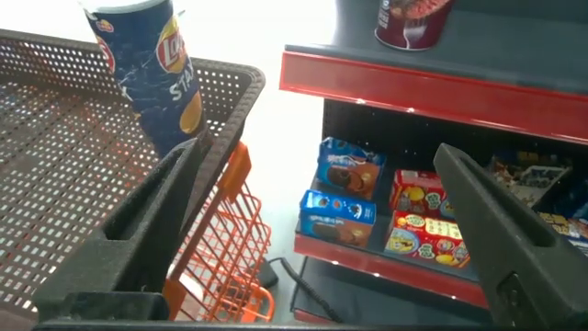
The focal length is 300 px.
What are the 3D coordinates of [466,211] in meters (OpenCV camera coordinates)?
(0.061, 0.015, 0.106)

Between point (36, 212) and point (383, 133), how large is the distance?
0.61 meters

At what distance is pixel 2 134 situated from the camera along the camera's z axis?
0.40 m

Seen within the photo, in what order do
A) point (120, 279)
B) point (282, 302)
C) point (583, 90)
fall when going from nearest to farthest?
1. point (120, 279)
2. point (583, 90)
3. point (282, 302)

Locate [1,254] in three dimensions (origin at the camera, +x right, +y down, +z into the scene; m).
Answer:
(-0.297, 0.086, 0.301)

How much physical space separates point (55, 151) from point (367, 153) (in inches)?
20.48

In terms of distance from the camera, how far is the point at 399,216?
540mm

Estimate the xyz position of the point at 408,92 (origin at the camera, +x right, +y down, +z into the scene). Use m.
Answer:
(0.110, -0.074, 0.286)

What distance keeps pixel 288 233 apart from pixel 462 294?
67.9 cm

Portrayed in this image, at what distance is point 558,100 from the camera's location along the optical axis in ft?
0.84

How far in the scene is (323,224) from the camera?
0.57 metres

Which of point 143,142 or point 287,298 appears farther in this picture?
point 287,298

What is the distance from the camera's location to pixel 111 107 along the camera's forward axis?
44.1 centimetres

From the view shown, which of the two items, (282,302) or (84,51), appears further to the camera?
(282,302)

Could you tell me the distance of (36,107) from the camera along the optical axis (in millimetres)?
438

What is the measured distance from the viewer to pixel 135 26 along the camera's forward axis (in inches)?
8.41

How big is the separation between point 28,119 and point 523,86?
1.974ft

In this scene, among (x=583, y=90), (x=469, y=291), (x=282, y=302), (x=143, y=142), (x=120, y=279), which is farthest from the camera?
(x=282, y=302)

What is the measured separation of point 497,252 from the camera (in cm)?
8.8

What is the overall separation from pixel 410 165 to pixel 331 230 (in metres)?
0.23

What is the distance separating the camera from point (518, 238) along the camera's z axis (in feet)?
0.27

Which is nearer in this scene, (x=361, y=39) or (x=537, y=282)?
(x=537, y=282)

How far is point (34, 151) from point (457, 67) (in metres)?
0.50
